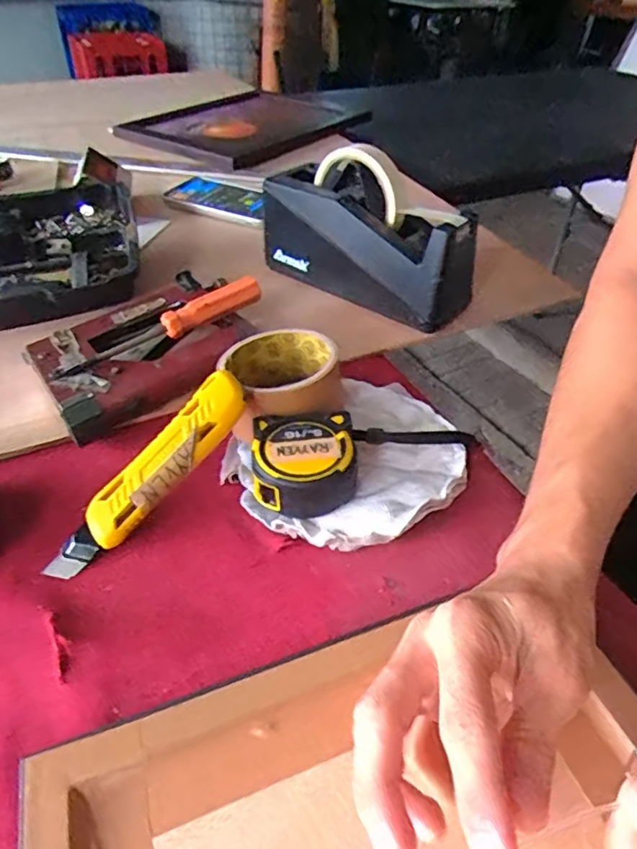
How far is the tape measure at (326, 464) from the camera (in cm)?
37.5
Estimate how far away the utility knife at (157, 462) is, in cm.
35.4
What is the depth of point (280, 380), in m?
0.40
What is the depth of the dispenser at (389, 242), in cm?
52.6
